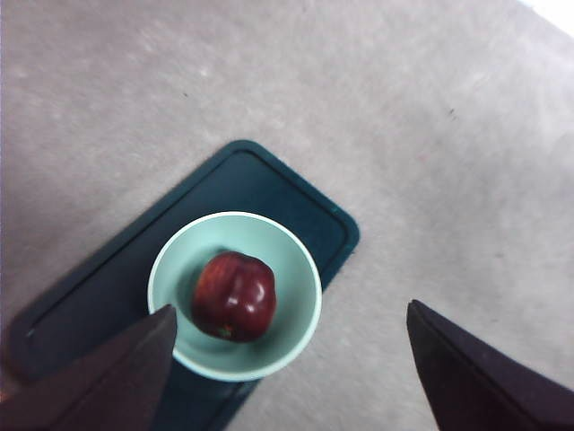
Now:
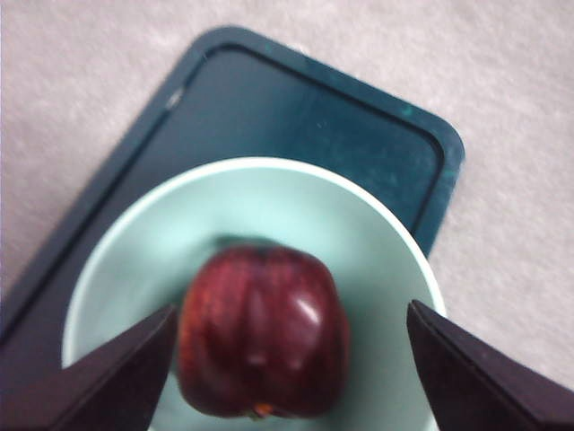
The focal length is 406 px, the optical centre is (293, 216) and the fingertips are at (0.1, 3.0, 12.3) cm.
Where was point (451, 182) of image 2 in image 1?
[348, 251]
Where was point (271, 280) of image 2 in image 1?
[246, 269]
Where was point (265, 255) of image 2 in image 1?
[246, 258]
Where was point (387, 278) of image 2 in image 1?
[301, 287]
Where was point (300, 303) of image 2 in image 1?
[258, 282]
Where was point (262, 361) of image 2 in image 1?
[235, 302]
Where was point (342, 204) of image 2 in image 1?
[287, 244]
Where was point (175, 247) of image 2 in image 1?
[200, 247]
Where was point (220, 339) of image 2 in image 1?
[219, 288]
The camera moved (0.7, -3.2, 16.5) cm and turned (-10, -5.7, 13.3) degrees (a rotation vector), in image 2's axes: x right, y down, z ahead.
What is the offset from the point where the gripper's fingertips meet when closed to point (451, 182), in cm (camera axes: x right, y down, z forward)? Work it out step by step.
Same point in image 1: (348, 251)
Lens distortion: small
Corrected for the turn = (348, 251) rotated by (10, 5.7, -13.3) degrees = (388, 162)
Disparity in x = 388 − 451 = -63 px
Pixels from centre = 388 − 293 = 95 px
Depth = (focal length × move right − pixels from centre × move ahead) ÷ disparity = (406 × 0.7 − 95 × 16.5) ÷ (-63) = (284.2 − 1567.5) ÷ (-63) = -1283.3 ÷ (-63) = 20.4 cm
Right of the camera = (x − centre x) × depth ÷ focal length = (451 − 293) × 20.4 ÷ 406 = 7.9 cm
Down from the camera = (y − centre y) × depth ÷ focal length = (182 − 216) × 20.4 ÷ 406 = -1.7 cm
Offset = (right, down, depth) − fingertips = (7.9, -1.7, 20.4) − (0.1, 3.0, 12.3) = (7.8, -4.7, 8.1) cm
Would the fingertips close on that exact spot? no
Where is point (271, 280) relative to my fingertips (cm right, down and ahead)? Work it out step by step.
Same point in image 1: (246, 269)
Lens distortion: small
Corrected for the turn = (246, 269) rotated by (10, 5.7, -13.3) degrees = (292, 203)
Disparity in y = 203 − 280 = -77 px
Pixels from centre = 203 − 216 = -13 px
Depth = (focal length × move down − pixels from centre × move ahead) ÷ disparity = (406 × (-3.2) − (-13) × 16.5) ÷ (-77) = (-1299.2 − (-214.5)) ÷ (-77) = -1084.7 ÷ (-77) = 14.1 cm
Right of the camera = (x − centre x) × depth ÷ focal length = (271 − 293) × 14.1 ÷ 406 = -0.8 cm
Down from the camera = (y − centre y) × depth ÷ focal length = (280 − 216) × 14.1 ÷ 406 = 2.2 cm
Offset = (right, down, depth) − fingertips = (-0.8, 2.2, 14.1) − (0.1, 3.0, 12.3) = (-0.9, -0.8, 1.8) cm
Would the fingertips close on that exact spot? no
